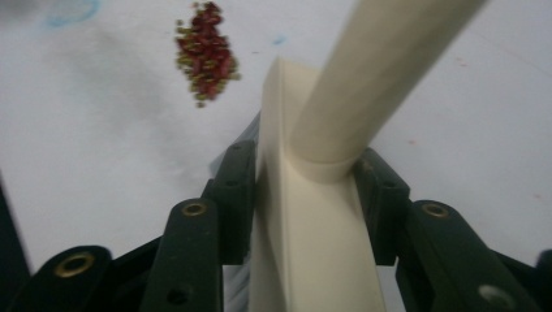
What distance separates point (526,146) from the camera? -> 17.9 centimeters
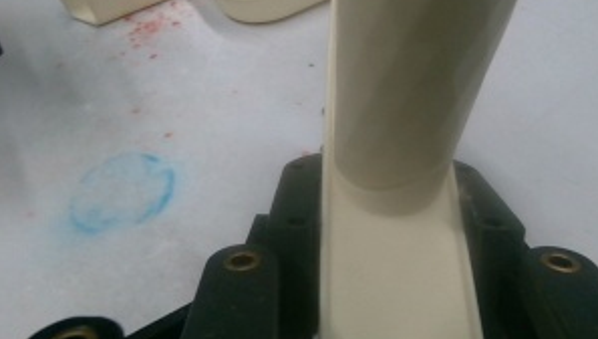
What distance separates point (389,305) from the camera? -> 7.4 centimeters
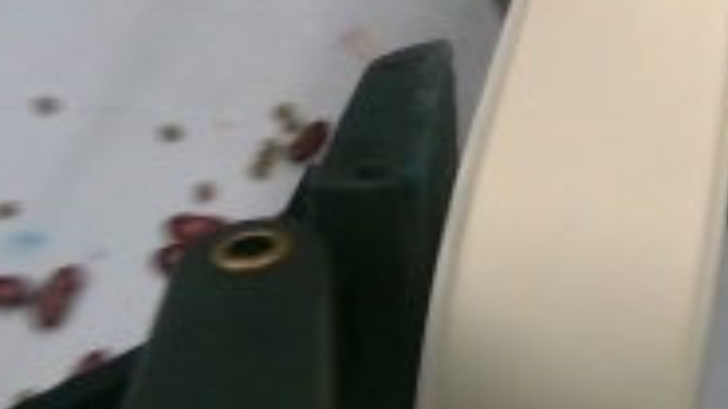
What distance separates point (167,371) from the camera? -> 6.6 centimeters
